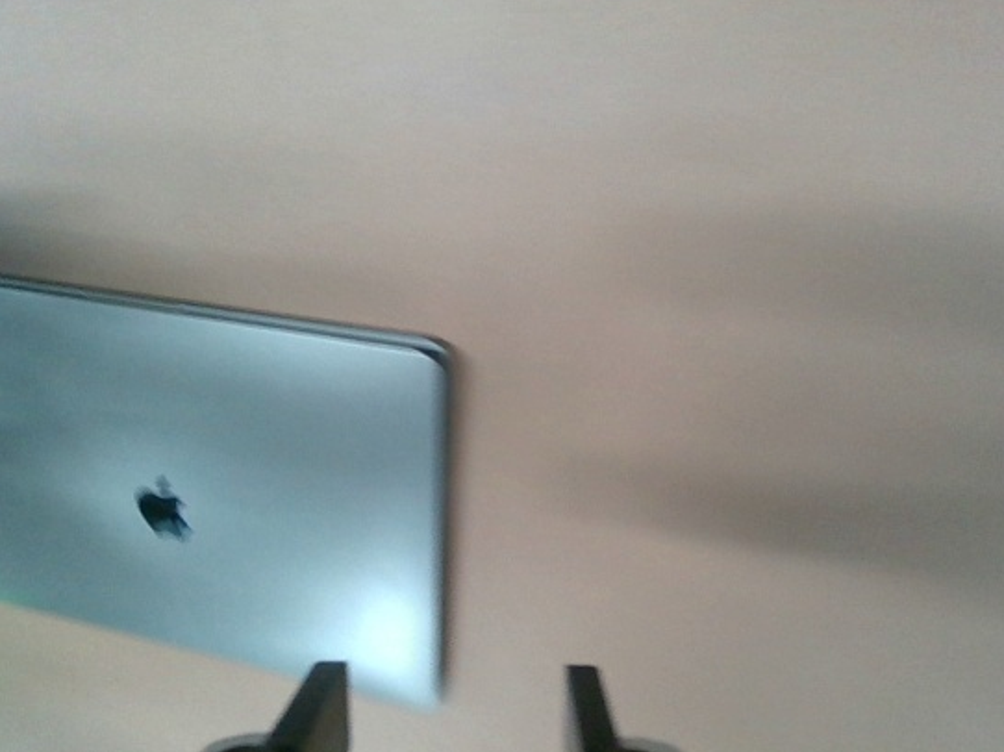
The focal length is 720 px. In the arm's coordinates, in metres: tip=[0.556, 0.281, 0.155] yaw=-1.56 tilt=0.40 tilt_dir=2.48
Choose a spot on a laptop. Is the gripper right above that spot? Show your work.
Laptop: pixel (189, 497)
Spot straight below the gripper: (573, 428)
Offset right in the picture ~ -0.195 m
Offset up in the picture ~ -0.053 m
Picture right, in the arm's axes = (cos(yaw), sin(yaw)) = (cos(-1.56), sin(-1.56)) = (0.011, -1.000)
Picture up, in the arm's axes = (-sin(yaw), cos(yaw)) = (1.000, 0.011)
Move = offset right * picture right + offset up * picture up = -0.195 * (0.011, -1.000) + (-0.053) * (1.000, 0.011) = (-0.055, 0.194) m
New position = tip + move = (0.556, 0.281) + (-0.055, 0.194) = (0.501, 0.475) m
Length of the move = sqrt((-0.055)**2 + 0.194**2) = 0.202 m
Lined up (within 0.02 m)? 0.202 >= 0.02, so no
